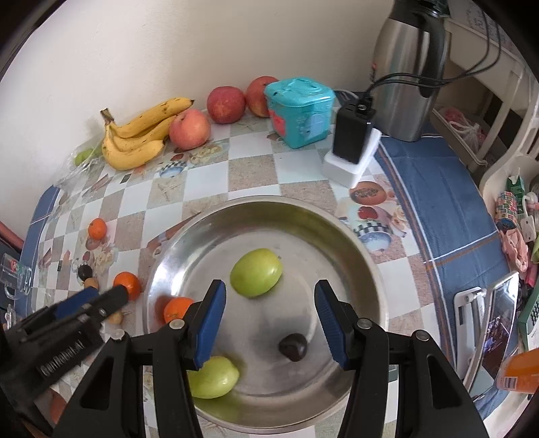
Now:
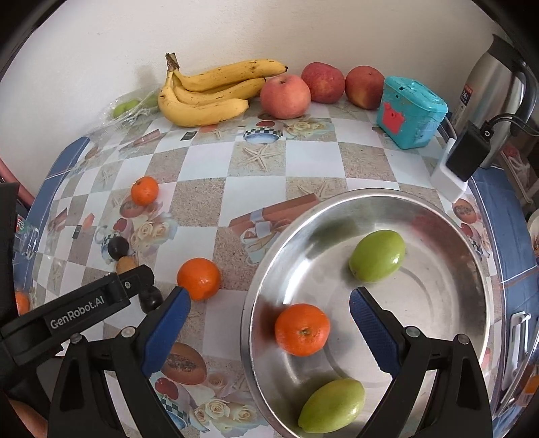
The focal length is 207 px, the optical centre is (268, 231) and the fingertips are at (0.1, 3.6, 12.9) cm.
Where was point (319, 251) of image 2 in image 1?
[200, 256]
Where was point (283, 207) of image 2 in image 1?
[178, 227]
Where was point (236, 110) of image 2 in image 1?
[154, 151]
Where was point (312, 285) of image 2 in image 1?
[195, 282]
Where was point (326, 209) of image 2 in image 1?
[193, 225]
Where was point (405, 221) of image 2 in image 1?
[273, 219]
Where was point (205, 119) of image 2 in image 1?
[134, 163]
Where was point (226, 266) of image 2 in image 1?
[145, 276]
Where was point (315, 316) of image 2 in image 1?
[183, 304]
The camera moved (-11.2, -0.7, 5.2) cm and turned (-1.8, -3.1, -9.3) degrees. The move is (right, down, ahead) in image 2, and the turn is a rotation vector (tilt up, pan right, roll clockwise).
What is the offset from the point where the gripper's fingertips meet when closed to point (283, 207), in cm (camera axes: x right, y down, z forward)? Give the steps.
Match in image 1: (178, 227)
Lens distortion: too large to triangulate
Depth by eye ≈ 19.9 cm
Right of the camera = (x - centre x) * depth / focal length = (283 - 268) * 19.9 / 207 = 1.4 cm
Down from the camera = (y - centre y) * depth / focal length = (207 - 231) * 19.9 / 207 = -2.3 cm
Offset = (right, down, depth) - fingertips = (1.4, -2.3, 19.9) - (0.1, 3.6, 12.9) = (1.3, -5.9, 7.0) cm
Between the fingers? no
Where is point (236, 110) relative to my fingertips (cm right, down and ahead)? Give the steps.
Match in image 1: (154, 151)
Lens distortion: too large to triangulate
Depth by eye ≈ 25.4 cm
Right of the camera ≈ -4.5 cm
Down from the camera ≈ -17.2 cm
Offset = (right, down, depth) - fingertips = (-4.5, -17.2, 25.4) - (0.1, 3.6, 12.9) = (-4.6, -20.8, 12.5) cm
Between the fingers? no
